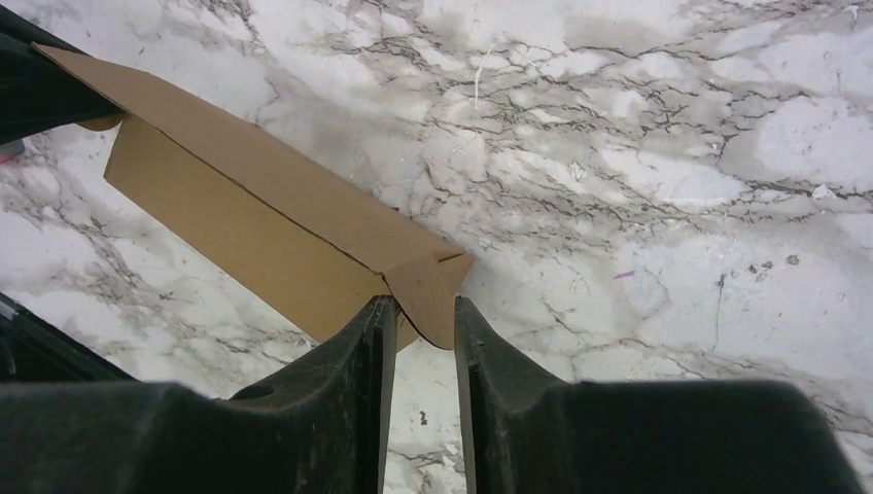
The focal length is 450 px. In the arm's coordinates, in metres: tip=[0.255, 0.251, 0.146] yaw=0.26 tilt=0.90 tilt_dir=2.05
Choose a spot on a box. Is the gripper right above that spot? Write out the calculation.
Box: pixel (386, 257)
Spot straight below the gripper: (487, 280)
Gap right in the image ~ -0.022 m
Gap up in the image ~ 0.016 m
Image right, in the arm's axes = (cos(yaw), sin(yaw)) = (cos(0.26), sin(0.26)) = (0.966, 0.257)
Image up, in the arm's axes = (-sin(yaw), cos(yaw)) = (-0.257, 0.966)
Move = gap right * image right + gap up * image up = -0.022 * (0.966, 0.257) + 0.016 * (-0.257, 0.966) = (-0.025, 0.010) m
Target = tip + move = (0.255, 0.251) + (-0.025, 0.010) = (0.230, 0.261) m
Distance to move = sqrt((-0.025)**2 + 0.010**2) = 0.027 m
Lined up (within 0.02 m)? 0.027 >= 0.02, so no
